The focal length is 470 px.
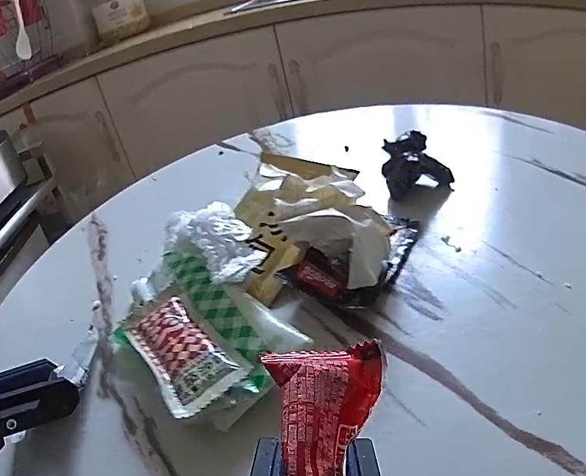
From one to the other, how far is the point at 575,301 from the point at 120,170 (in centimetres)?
108.4

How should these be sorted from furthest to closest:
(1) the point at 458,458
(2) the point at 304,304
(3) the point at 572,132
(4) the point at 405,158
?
(3) the point at 572,132
(4) the point at 405,158
(2) the point at 304,304
(1) the point at 458,458

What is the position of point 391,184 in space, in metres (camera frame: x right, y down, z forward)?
(0.065, -0.037, 0.309)

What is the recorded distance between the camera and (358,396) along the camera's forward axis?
11.6 cm

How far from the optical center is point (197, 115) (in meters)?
1.032

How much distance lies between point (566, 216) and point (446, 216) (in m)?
0.080

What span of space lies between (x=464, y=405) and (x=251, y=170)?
289 millimetres

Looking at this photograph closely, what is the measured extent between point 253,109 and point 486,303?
0.878 meters

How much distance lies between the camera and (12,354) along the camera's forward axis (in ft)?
0.884

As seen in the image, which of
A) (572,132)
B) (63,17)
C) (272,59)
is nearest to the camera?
(572,132)

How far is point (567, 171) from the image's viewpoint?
31.4cm

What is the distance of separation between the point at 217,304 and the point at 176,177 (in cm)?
24.2

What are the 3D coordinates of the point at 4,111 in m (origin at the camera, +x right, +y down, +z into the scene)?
(-0.738, -0.366, 1.034)

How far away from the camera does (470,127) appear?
1.324ft

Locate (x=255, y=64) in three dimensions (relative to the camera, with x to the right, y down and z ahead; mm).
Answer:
(-80, -374, 961)

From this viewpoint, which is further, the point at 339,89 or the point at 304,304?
the point at 339,89

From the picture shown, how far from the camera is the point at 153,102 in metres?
1.021

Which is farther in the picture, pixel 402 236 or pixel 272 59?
pixel 272 59

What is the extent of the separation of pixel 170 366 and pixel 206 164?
27.9 cm

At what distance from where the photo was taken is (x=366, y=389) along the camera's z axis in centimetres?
11.8

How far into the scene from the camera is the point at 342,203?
23.7 cm

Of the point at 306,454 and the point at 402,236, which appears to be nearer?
the point at 306,454

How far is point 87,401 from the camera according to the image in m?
0.220
